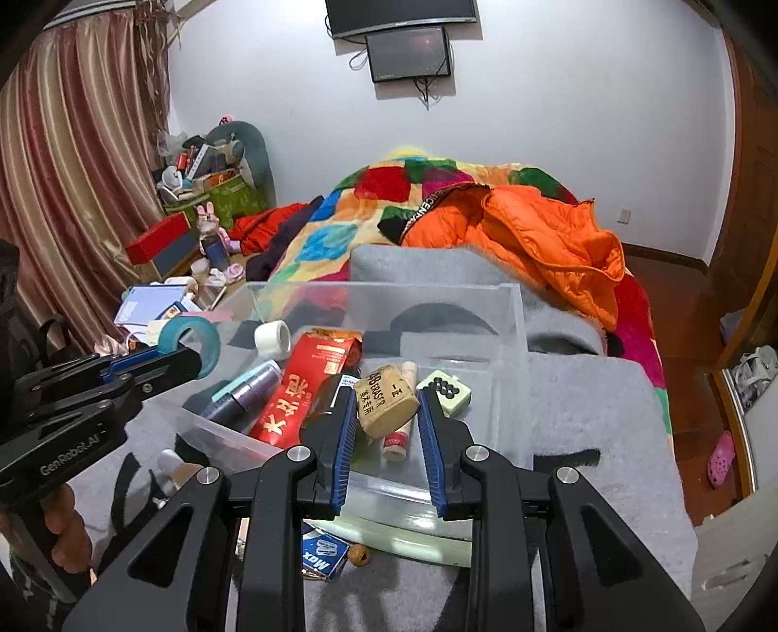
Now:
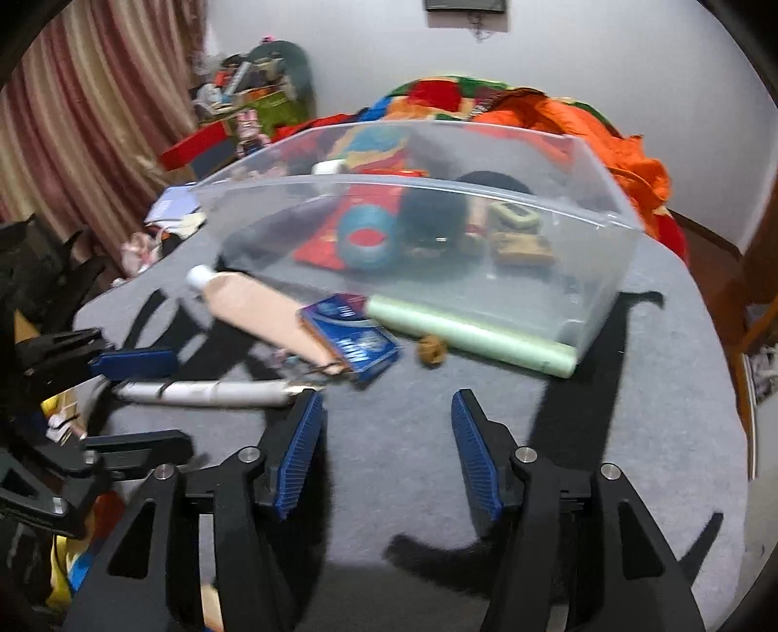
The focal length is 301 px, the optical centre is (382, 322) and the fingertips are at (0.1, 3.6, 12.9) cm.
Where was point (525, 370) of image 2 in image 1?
[439, 565]
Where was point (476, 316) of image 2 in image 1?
[396, 530]
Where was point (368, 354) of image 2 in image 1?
[327, 560]
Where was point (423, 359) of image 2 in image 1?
[355, 561]
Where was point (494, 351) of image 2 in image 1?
[412, 554]
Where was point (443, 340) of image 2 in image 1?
[370, 546]
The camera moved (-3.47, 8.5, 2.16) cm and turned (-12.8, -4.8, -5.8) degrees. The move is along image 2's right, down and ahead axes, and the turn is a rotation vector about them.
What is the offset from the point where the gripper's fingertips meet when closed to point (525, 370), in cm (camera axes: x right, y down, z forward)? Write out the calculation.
In image 1: (439, 565)
Lens distortion: too large to triangulate
Estimated depth ~ 13.1 cm
Right of the camera ~ 6.8 cm
Down from the camera ~ 2.3 cm
From the fingertips = (right, down, depth) - fingertips = (6.8, 2.3, 13.1) - (0.1, 3.6, 12.9) = (6.7, -1.3, 0.2) cm
Between the fingers? no
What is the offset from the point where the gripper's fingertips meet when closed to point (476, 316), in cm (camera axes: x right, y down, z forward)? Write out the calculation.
In image 1: (396, 530)
Lens distortion: too large to triangulate
Estimated depth ~ 14.0 cm
Right of the camera = (x - centre x) * depth / focal length = (476 - 382) * 14.0 / 301 = 4.4 cm
Down from the camera = (y - centre y) * depth / focal length = (316 - 322) * 14.0 / 301 = -0.3 cm
From the fingertips = (right, down, depth) - fingertips = (4.4, -0.3, 14.0) - (0.1, 3.6, 12.9) = (4.3, -3.9, 1.1) cm
Between the fingers? no
